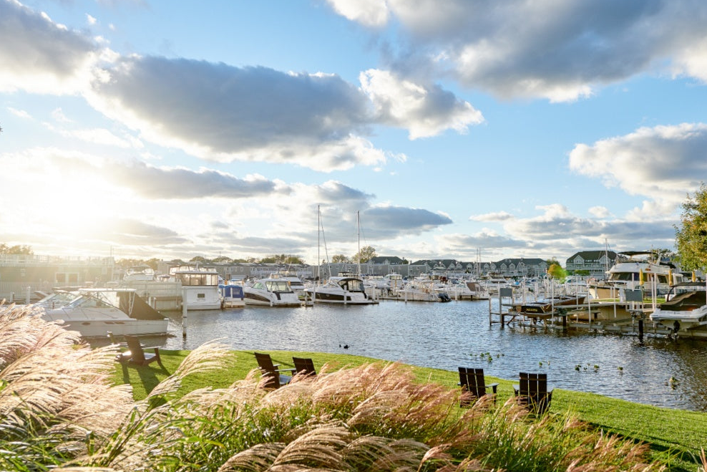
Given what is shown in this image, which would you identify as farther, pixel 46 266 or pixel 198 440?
pixel 46 266

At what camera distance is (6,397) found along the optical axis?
102 inches

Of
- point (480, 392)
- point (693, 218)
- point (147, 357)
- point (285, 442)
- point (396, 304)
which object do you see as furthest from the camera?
point (396, 304)

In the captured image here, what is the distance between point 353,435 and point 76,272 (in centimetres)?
7483

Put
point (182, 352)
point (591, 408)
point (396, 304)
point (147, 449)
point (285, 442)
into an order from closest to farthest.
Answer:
1. point (147, 449)
2. point (285, 442)
3. point (591, 408)
4. point (182, 352)
5. point (396, 304)

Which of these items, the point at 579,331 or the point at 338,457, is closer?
the point at 338,457

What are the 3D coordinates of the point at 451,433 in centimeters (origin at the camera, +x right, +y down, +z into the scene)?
(80, 163, 424)

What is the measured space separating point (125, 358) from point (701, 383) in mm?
21015

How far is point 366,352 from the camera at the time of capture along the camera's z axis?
2807cm

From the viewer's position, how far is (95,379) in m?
4.34

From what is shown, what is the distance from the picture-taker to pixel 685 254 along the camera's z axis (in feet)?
134

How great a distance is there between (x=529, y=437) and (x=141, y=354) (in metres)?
11.6

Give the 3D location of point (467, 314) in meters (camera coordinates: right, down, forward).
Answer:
(12.71, 8.81, 58.29)

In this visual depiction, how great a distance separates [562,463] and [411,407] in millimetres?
1276

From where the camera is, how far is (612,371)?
23.2 metres

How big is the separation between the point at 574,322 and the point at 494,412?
3681cm

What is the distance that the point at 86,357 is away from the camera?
12.8ft

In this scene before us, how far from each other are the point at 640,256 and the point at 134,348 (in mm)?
56500

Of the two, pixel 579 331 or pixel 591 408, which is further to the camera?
pixel 579 331

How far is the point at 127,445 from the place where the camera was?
8.75 ft

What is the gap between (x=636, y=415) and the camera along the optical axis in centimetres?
1096

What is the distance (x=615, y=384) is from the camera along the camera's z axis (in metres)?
20.5

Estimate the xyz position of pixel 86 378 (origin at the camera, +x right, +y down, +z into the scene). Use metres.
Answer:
(-2.37, 1.26, 4.40)
